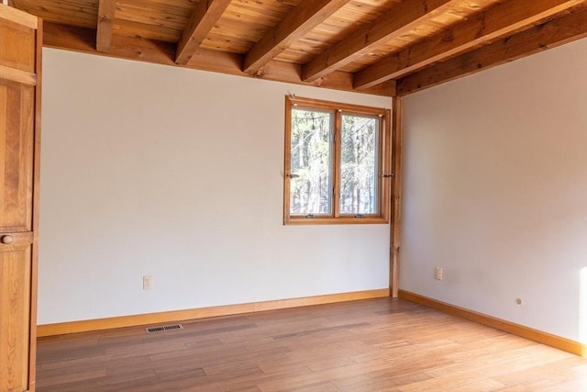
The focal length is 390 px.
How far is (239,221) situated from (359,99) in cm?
193

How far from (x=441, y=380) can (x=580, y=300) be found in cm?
133

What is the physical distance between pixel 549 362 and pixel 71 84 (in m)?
4.18

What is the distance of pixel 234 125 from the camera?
3717 millimetres

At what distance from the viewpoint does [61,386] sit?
227 cm

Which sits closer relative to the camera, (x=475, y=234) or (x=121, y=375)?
(x=121, y=375)

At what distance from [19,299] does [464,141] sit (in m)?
3.71

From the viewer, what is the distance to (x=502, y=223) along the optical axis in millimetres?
3422

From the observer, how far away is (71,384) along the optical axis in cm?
229

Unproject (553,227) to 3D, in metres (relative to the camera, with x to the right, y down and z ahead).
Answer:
(2.02, 0.24, 3.03)

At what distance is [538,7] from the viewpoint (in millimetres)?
2426

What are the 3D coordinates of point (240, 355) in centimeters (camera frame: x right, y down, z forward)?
(-37, 113, 274)

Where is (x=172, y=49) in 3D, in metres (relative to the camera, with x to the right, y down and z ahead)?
(-1.07, -1.30, 3.44)

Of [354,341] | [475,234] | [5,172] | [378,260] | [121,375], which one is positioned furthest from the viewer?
[378,260]

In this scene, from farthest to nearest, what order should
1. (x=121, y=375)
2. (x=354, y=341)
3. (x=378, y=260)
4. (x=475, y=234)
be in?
1. (x=378, y=260)
2. (x=475, y=234)
3. (x=354, y=341)
4. (x=121, y=375)

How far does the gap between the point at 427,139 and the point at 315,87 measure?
4.37 feet

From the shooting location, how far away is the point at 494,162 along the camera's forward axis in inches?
138

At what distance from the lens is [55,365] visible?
2.54 metres

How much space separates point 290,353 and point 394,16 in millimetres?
2505

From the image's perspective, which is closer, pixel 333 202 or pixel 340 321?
pixel 340 321

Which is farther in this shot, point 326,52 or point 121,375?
point 326,52

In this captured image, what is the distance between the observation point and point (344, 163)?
4.33 m

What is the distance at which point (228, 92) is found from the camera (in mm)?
3697
